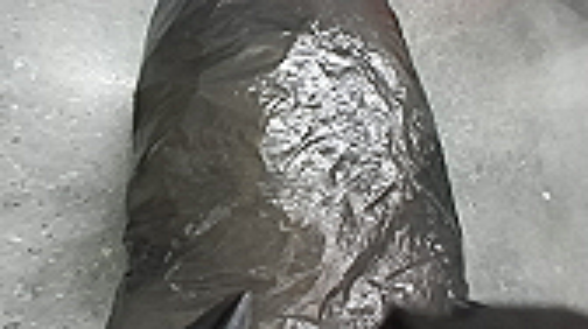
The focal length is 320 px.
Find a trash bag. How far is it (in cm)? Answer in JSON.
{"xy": [292, 215], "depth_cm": 17.5}
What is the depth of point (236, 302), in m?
0.107
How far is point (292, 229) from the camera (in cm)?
17.4
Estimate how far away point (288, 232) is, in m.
0.174
